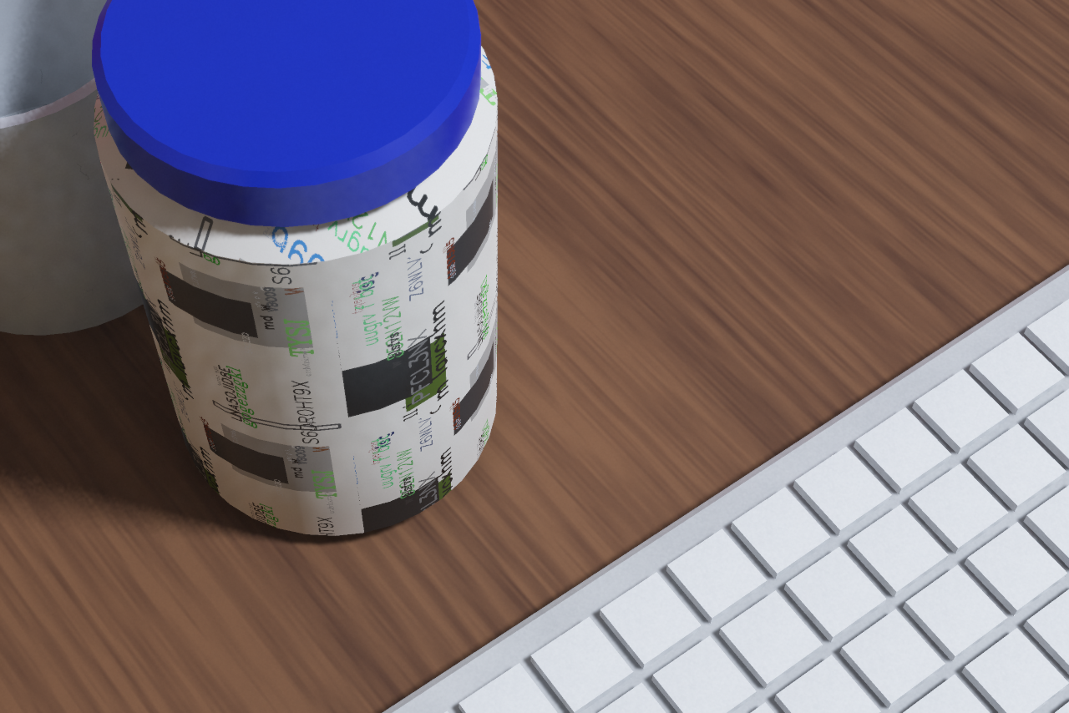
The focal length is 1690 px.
The estimated depth of the jar seen at 311,242 from the camera is 12 inches.
Looking at the surface at 761,649 and the surface at 819,227, the camera sits closer to the surface at 761,649.
The estimated distance from the jar seen at 311,242 to the surface at 174,673 is 5 inches.
The camera is separated from the surface at 581,498 by 16 inches.
The surface at 423,491 appears at a camera distance of 15 inches.
